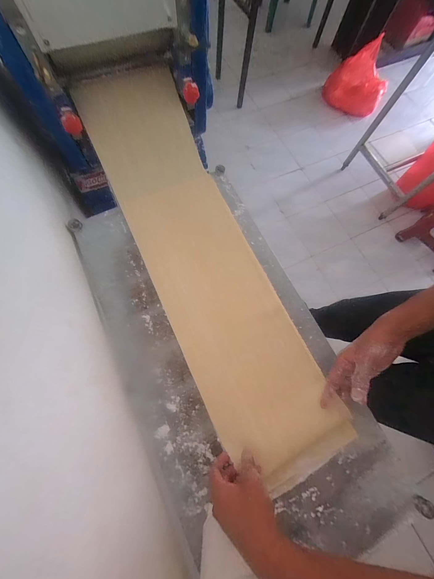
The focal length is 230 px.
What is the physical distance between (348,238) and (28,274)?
1617 mm

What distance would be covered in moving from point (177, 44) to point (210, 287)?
1.527 ft

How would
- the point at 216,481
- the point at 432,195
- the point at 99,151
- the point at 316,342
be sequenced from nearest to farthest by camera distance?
1. the point at 216,481
2. the point at 316,342
3. the point at 99,151
4. the point at 432,195

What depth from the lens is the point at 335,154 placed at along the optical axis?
1.685 m

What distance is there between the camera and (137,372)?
1.443 ft

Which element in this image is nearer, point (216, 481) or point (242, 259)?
point (216, 481)

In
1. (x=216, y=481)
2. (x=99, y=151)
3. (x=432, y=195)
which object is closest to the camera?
(x=216, y=481)

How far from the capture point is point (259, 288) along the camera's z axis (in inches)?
19.60

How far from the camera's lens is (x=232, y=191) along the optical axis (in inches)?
22.25

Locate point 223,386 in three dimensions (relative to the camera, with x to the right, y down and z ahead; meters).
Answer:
(0.012, 0.186, 0.438)

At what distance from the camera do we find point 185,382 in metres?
0.437

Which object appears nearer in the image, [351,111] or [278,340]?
[278,340]

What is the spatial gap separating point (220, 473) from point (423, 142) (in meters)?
2.738

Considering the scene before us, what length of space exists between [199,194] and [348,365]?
1.554 feet

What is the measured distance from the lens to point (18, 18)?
0.332 meters

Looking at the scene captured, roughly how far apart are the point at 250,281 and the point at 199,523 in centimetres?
43.2

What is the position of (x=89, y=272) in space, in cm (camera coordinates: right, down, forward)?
(-27.4, -3.7, 49.0)

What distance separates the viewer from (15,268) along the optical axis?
0.506 metres

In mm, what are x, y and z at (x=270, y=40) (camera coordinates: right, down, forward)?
(398, -1842, 1688)

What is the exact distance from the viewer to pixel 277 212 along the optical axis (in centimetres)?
151.3

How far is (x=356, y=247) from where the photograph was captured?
4.821 feet

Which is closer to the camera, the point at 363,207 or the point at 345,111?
the point at 363,207

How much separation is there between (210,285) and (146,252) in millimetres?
162
